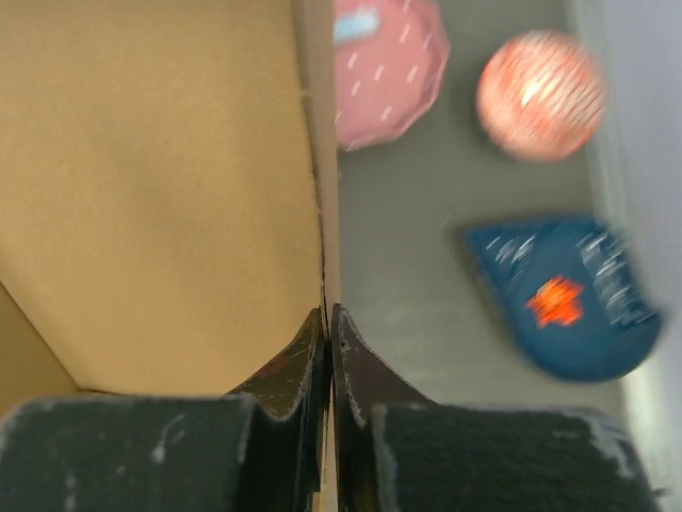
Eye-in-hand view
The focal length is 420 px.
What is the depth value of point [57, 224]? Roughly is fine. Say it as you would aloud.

Twenty centimetres

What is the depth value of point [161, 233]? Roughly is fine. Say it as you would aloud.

Twenty centimetres

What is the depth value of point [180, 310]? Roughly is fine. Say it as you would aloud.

Twenty-three centimetres

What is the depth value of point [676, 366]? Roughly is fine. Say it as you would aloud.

Forty-two centimetres

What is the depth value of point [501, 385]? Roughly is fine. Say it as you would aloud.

Forty-two centimetres

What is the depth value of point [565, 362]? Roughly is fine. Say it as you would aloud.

Forty-one centimetres

